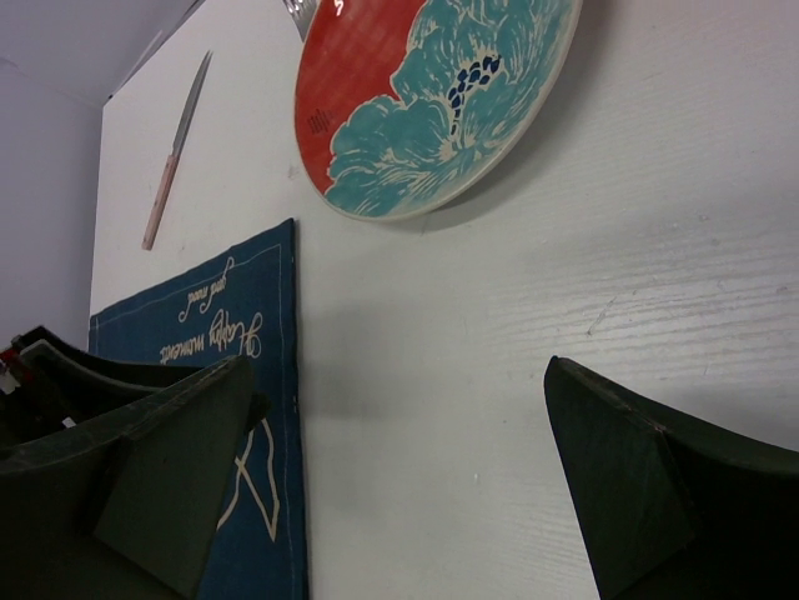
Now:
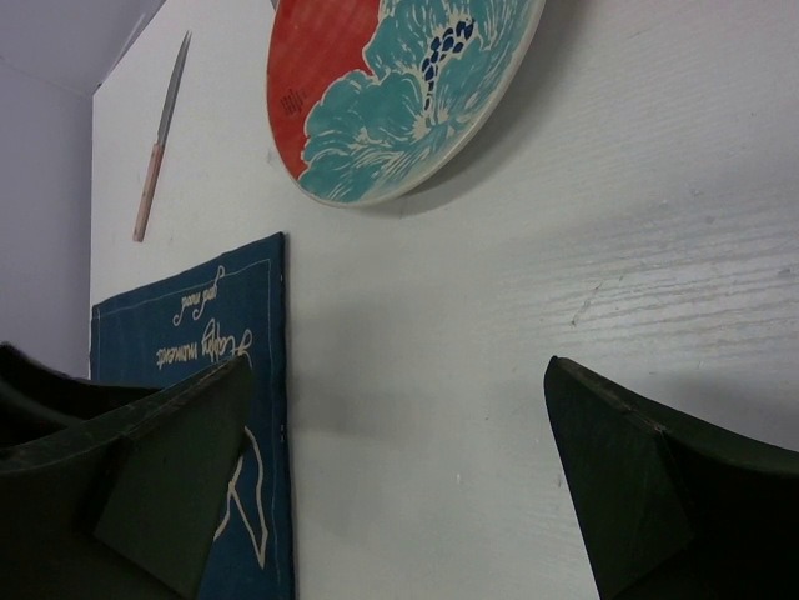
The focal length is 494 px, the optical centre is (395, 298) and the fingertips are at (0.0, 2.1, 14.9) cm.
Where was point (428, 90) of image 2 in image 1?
[454, 117]
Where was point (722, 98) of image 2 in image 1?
[727, 136]
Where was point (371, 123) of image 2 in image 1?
[397, 144]
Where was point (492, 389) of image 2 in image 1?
[510, 393]
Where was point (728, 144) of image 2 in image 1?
[732, 176]
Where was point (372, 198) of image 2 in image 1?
[400, 213]
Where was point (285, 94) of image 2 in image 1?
[312, 114]
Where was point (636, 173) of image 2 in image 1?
[648, 199]
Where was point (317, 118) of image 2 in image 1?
[343, 137]
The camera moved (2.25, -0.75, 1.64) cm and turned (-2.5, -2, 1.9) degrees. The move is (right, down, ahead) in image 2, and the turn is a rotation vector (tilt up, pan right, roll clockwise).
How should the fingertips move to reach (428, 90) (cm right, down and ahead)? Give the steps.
Same point in image 1: (454, 117)
Lens distortion: small
With the camera's turn undone = (454, 117) rotated by (2.5, 2, -1.9) degrees = (466, 89)
Disparity in x = 466 - 428 = 38 px
Pixels from centre = 466 - 395 = 71 px
Depth = (focal length * move right - pixels from centre * move ahead) / disparity = (494 * 2.25 - 71 * 1.64) / 38 = (1111.5 - 116.44) / 38 = 995.06 / 38 = 26.2 cm
Right of the camera = (x - centre x) * depth / focal length = (428 - 395) * 26.2 / 494 = 1.8 cm
Down from the camera = (y - centre y) * depth / focal length = (90 - 298) * 26.2 / 494 = -11.0 cm
From the fingertips = (right, down, depth) - fingertips = (1.8, -11.0, 26.2) - (0.0, 2.1, 14.9) = (1.8, -13.1, 11.3) cm
Between the fingers? no
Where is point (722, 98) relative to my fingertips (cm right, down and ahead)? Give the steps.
Same point in image 1: (727, 136)
Lens distortion: small
With the camera's turn undone = (727, 136) rotated by (2.5, 2, -1.9) degrees = (752, 96)
Disparity in x = 752 - 722 = 30 px
Pixels from centre = 752 - 395 = 357 px
Depth = (focal length * move right - pixels from centre * move ahead) / disparity = (494 * 2.25 - 357 * 1.64) / 30 = (1111.5 - 585.48) / 30 = 526.02 / 30 = 17.5 cm
Right of the camera: about 11.8 cm
Down from the camera: about -7.2 cm
From the fingertips = (right, down, depth) - fingertips = (11.8, -7.2, 17.5) - (0.0, 2.1, 14.9) = (11.8, -9.3, 2.6) cm
Between the fingers? no
